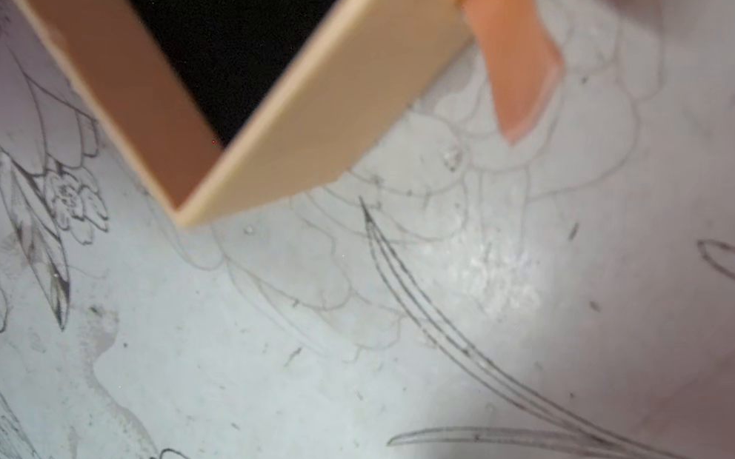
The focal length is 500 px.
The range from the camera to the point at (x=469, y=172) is 7.9 centimeters.
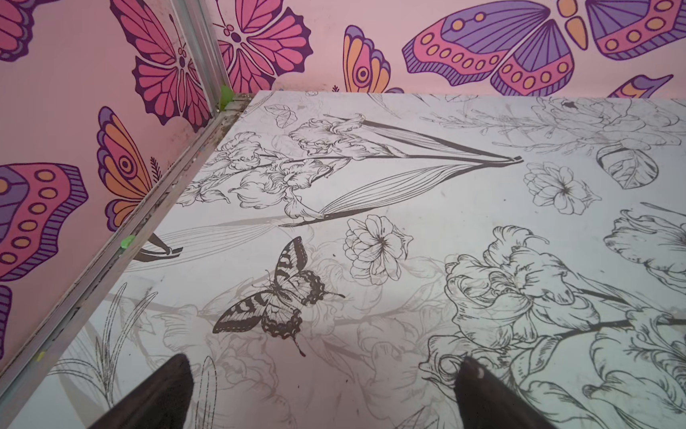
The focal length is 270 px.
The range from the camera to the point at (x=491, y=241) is 22.5 centimeters.
